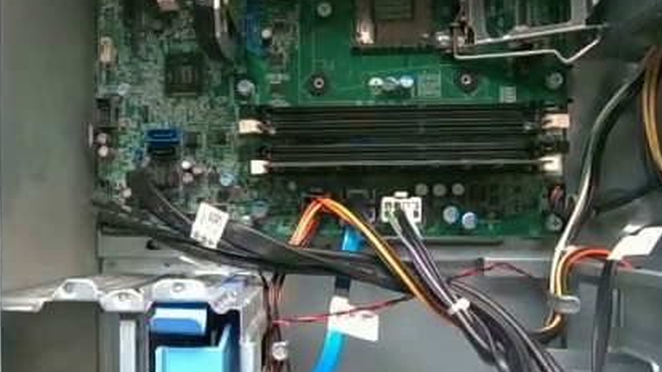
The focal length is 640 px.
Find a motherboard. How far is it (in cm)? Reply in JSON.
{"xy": [348, 20], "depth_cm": 33.0}
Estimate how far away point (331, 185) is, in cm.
32.6
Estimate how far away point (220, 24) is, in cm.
27.3
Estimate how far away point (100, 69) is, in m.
0.345
